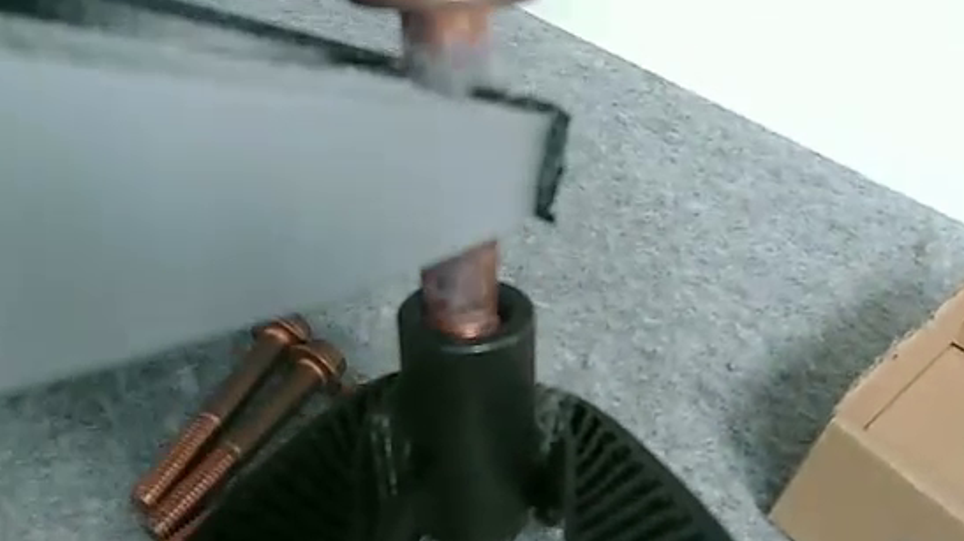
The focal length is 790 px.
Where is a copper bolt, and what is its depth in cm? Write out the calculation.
Location: (208, 425)
Endpoints: (132, 497), (297, 316)
Span in the image = sqrt((297 - 132)^2 + (497 - 316)^2) = 245 px
Actual span ≈ 7.5 cm
Distance from the camera = focal length * actual span / span in the image = 790 * 7.5 / 245 = 24.2 cm
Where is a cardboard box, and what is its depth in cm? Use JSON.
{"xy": [926, 496], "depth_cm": 20.7}
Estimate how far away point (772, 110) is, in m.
0.48
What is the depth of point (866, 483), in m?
0.22
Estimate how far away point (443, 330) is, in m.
0.11
